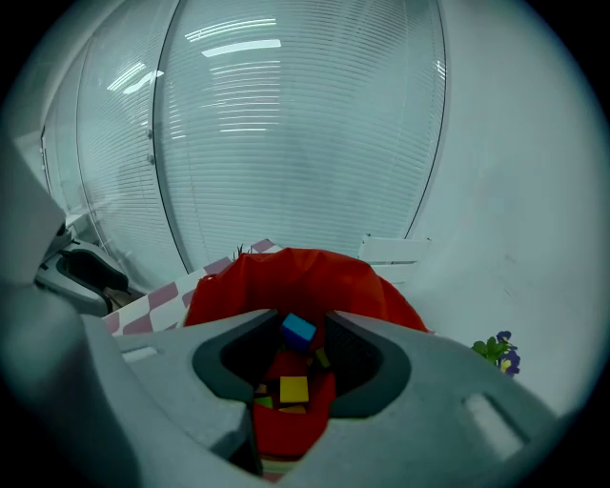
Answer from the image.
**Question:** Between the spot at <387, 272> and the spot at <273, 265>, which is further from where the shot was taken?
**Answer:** the spot at <387, 272>

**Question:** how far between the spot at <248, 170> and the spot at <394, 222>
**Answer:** 23.7 inches

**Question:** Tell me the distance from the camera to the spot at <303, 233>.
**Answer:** 23.0 inches

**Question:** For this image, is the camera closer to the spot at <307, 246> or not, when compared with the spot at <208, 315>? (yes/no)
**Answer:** no

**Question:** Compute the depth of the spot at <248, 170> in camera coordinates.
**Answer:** 17.8 inches

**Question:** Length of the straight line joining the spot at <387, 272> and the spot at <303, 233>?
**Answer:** 16.2 inches

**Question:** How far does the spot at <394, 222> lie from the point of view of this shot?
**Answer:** 21.4 inches

